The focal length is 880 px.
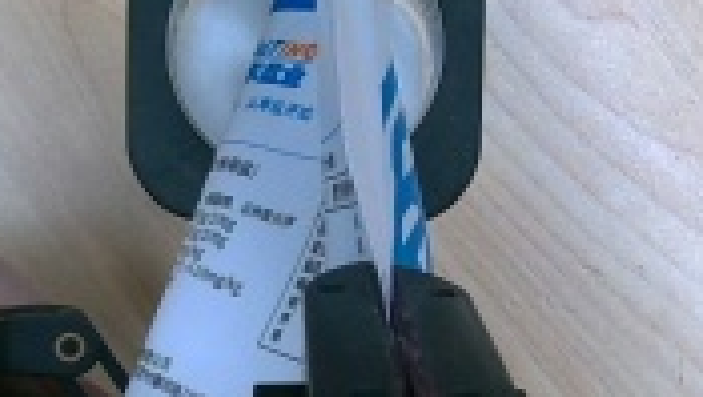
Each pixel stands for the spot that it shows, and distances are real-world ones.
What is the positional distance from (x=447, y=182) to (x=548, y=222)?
3.66 inches

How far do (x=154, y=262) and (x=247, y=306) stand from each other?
139mm

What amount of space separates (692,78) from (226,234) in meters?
0.188

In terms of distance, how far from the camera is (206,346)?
126 mm

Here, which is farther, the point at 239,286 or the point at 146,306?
the point at 146,306

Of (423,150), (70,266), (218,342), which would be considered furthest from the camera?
(70,266)

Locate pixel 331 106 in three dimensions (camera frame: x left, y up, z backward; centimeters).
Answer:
(0.3, 1.4, -13.5)

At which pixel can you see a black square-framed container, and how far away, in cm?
(162, 86), 18.1 cm

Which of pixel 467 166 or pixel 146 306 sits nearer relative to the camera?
pixel 467 166

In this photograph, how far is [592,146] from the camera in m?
0.269

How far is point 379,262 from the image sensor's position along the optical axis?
114mm

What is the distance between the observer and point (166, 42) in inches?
7.15

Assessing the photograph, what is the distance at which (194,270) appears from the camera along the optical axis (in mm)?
134

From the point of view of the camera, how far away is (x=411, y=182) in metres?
0.137

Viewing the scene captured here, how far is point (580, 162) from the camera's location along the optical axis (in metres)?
0.269

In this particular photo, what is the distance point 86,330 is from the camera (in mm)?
142

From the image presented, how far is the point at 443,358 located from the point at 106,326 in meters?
0.191

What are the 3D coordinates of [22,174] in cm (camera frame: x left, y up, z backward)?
(9.8, 0.7, -25.8)
